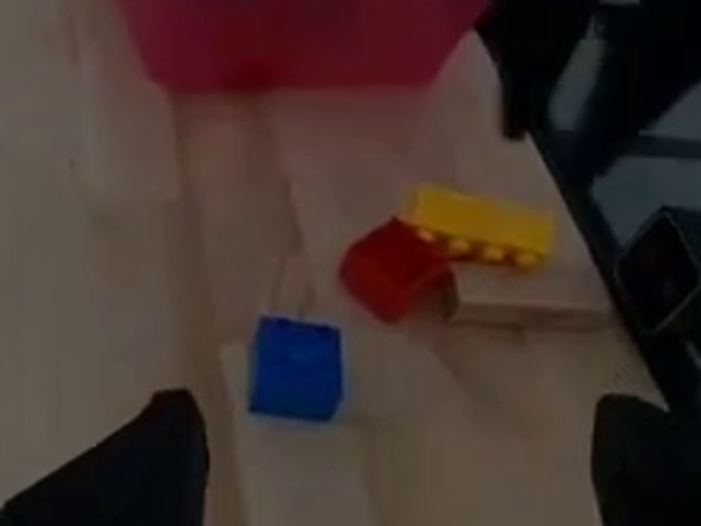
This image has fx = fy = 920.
pixel 12,278 vs pixel 139,468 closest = pixel 139,468
camera depth of pixel 696,281 (metres) = 0.393
pixel 394,309 observed depth (metres) = 0.384
pixel 202,213 vs pixel 168,473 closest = pixel 168,473
pixel 332,250 observed depth (metres) = 0.412
distance between pixel 139,468 and pixel 168,473 (metres) = 0.003
